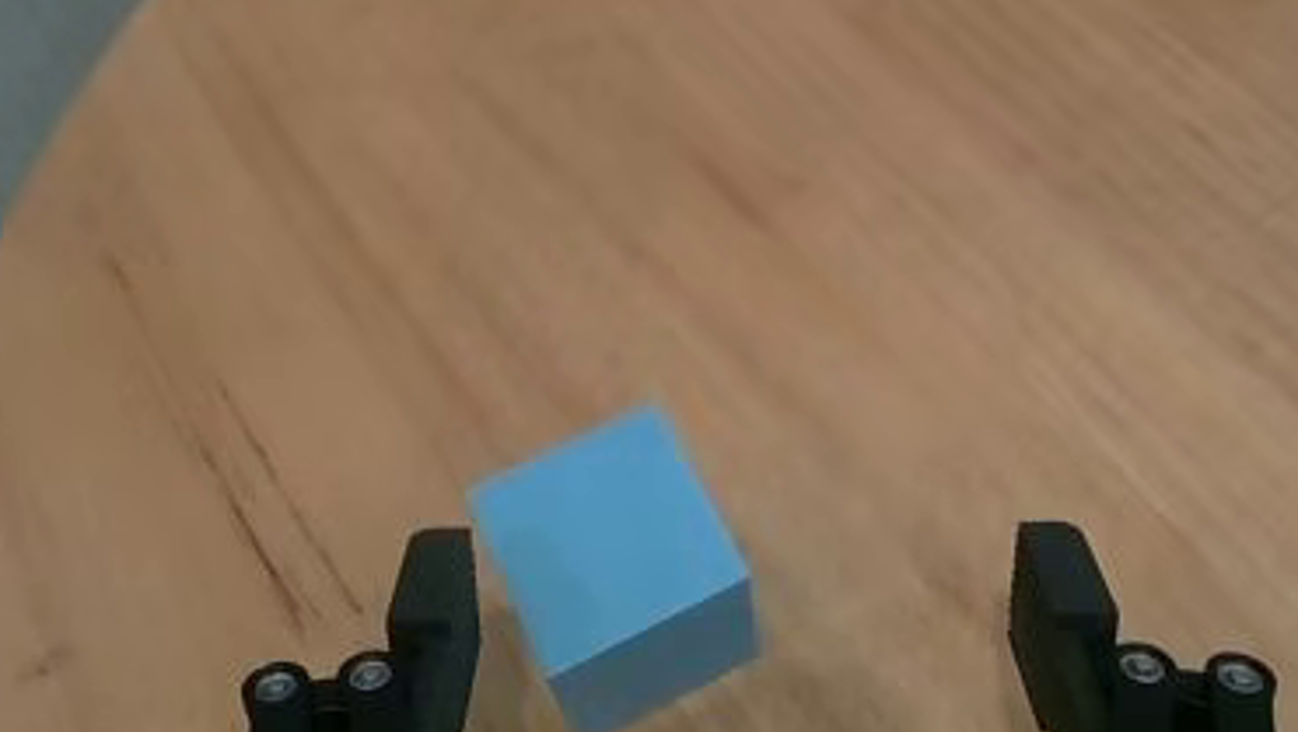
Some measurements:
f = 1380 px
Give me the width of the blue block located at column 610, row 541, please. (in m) 0.03m
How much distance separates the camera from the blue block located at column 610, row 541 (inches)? 7in
